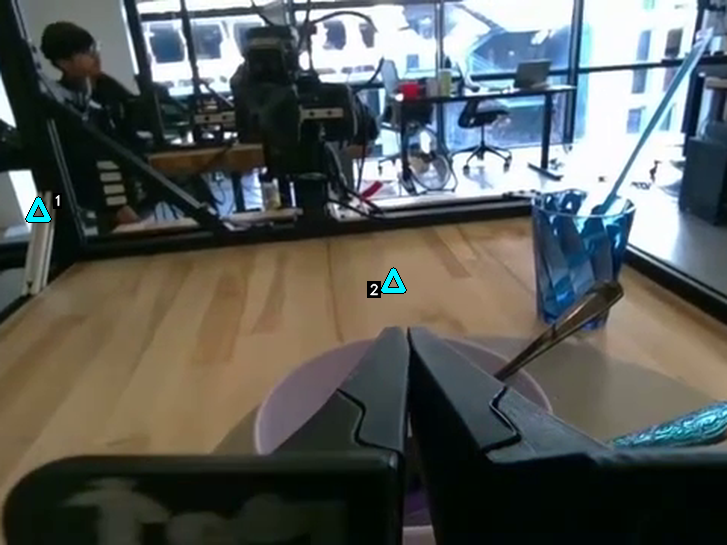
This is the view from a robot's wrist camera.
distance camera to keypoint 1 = 67.9 centimeters
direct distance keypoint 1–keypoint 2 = 49.9 centimeters
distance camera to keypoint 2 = 59.0 centimeters
